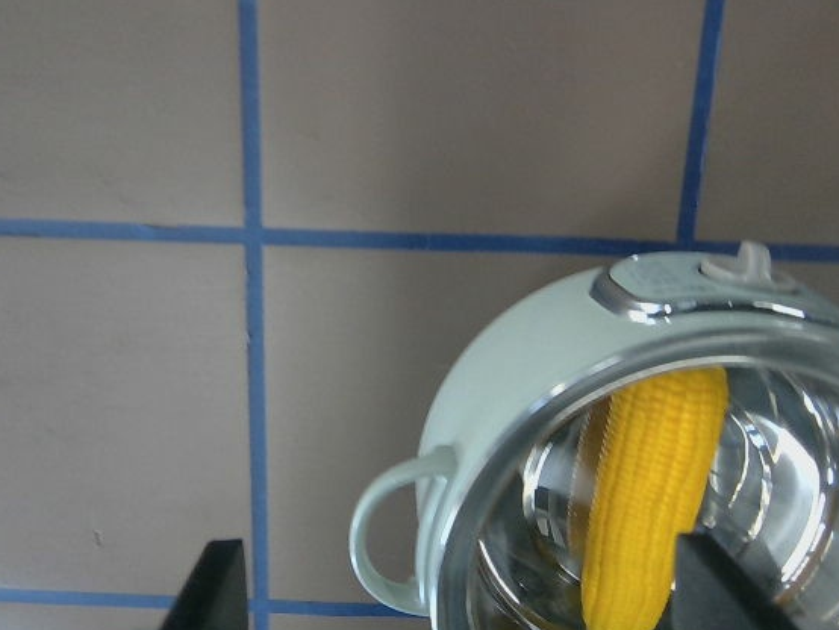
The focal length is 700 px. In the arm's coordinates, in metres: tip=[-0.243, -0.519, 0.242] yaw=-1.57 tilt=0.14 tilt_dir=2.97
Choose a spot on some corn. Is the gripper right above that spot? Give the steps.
Corn: at (665, 418)
Where the gripper would land: (431, 301)
Error right in the picture: about 0.101 m
Error up in the picture: about -0.031 m
Picture right, in the arm's axes = (cos(yaw), sin(yaw)) = (cos(-1.57), sin(-1.57)) = (0.001, -1.000)
Picture up, in the arm's axes = (-sin(yaw), cos(yaw)) = (1.000, 0.001)
Move = error right * picture right + error up * picture up = 0.101 * (0.001, -1.000) + (-0.031) * (1.000, 0.001) = (-0.031, -0.101) m
New position = tip + move = (-0.243, -0.519) + (-0.031, -0.101) = (-0.274, -0.620) m
Length of the move = sqrt((-0.031)^2 + (-0.101)^2) = 0.106 m
Lined up (within 0.02 m)? 0.106 >= 0.02, so no
